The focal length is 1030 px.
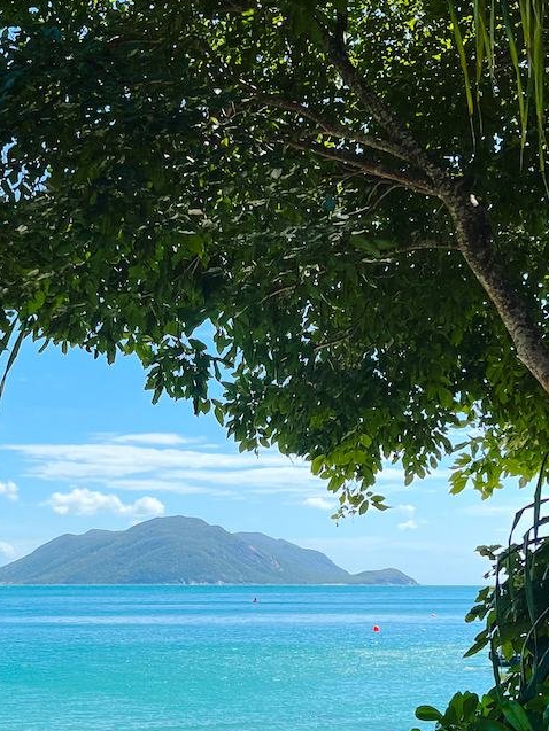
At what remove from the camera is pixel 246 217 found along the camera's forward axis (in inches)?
165

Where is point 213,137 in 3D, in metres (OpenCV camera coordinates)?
(-0.24, -0.89, 4.06)

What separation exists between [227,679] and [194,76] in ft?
124

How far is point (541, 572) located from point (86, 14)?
9.45 feet

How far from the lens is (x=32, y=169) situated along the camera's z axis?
143 inches

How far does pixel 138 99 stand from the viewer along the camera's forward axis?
3604mm

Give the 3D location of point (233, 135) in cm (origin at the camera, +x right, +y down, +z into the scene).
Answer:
(-17, -94, 424)

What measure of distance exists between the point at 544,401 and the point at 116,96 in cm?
277

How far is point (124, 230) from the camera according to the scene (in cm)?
374

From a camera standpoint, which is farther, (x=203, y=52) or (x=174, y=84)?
(x=203, y=52)

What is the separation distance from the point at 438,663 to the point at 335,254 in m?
47.6

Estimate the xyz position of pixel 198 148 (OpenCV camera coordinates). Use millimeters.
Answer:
(-296, -831, 3967)

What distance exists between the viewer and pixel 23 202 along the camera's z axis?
351 centimetres

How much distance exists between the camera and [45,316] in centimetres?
439

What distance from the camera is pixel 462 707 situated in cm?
341

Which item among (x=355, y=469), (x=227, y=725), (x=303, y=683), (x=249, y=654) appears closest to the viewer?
(x=355, y=469)

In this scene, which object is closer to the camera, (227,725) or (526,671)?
(526,671)

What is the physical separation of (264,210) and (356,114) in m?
1.20

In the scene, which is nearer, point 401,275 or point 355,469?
point 401,275

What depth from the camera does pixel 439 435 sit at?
5674mm

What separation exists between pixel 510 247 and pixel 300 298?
3.89 feet

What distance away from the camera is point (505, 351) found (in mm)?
5200

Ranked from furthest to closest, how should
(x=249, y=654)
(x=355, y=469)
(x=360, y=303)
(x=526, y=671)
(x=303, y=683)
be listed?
1. (x=249, y=654)
2. (x=303, y=683)
3. (x=355, y=469)
4. (x=360, y=303)
5. (x=526, y=671)
